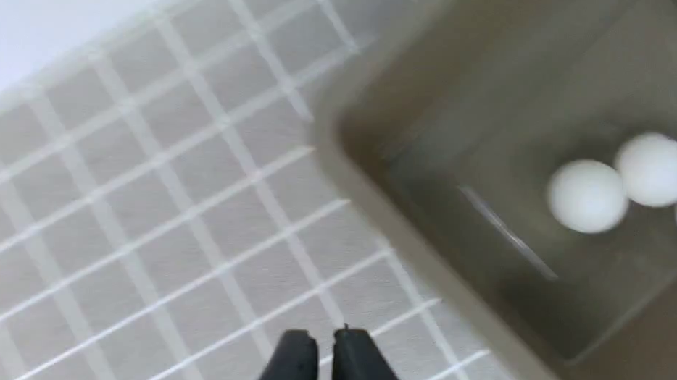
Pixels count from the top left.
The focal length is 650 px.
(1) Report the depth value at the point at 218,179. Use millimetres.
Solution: 400 mm
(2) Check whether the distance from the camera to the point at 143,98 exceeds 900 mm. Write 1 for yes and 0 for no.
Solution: 0
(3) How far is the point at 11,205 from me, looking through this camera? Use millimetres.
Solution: 402 mm
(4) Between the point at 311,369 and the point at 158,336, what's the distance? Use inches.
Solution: 12.5 in
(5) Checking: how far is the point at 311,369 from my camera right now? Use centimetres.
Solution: 9.7 cm
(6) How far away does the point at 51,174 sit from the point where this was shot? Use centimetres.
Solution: 40.3 cm
